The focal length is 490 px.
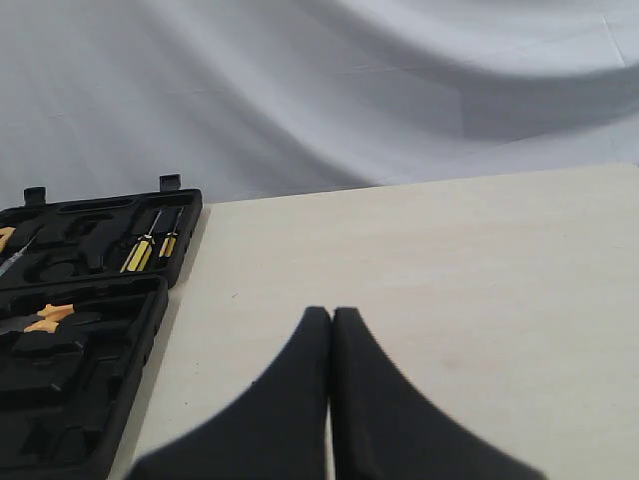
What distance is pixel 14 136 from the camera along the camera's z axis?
1.030 meters

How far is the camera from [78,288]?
0.483m

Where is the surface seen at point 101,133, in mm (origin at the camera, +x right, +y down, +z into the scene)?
(-462, -182, 1052)

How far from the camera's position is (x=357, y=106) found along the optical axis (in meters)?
1.073

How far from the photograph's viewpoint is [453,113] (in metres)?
1.081

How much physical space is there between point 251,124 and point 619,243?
764 millimetres

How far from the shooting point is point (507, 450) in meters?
0.319

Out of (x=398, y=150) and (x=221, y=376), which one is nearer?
(x=221, y=376)

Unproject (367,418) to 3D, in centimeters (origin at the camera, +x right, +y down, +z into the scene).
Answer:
(0.7, 2.8, 7.0)

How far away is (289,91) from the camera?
3.452 ft

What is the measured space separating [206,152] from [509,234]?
2.408 feet

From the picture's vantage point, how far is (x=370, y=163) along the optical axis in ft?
3.703

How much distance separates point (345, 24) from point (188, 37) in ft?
1.031

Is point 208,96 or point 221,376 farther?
point 208,96

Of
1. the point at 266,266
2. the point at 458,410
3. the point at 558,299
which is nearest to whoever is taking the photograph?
the point at 458,410

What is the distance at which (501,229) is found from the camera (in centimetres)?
57.5

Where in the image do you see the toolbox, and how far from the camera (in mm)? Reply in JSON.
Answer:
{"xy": [121, 395], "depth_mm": 356}
